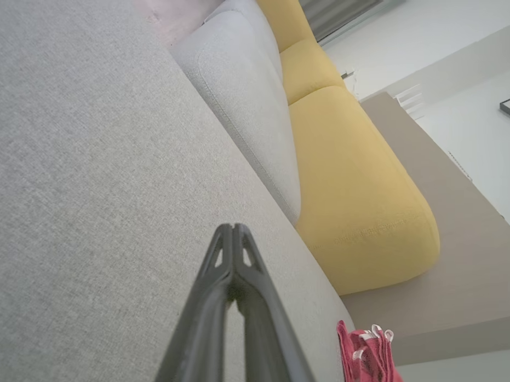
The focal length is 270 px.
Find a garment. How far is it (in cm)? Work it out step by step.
Position in the image: (371, 362)
Endpoints: (342, 361), (392, 354)
Span in pixels = √((392 − 342)² + (361 − 354)²) = 50 px
Actual span ≈ 8.4 cm
Depth = focal length × actual span / span in pixels = 270 × 8.4 / 50 = 45.4 cm
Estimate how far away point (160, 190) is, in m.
0.24
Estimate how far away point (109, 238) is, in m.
0.18
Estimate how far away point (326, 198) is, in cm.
89.9
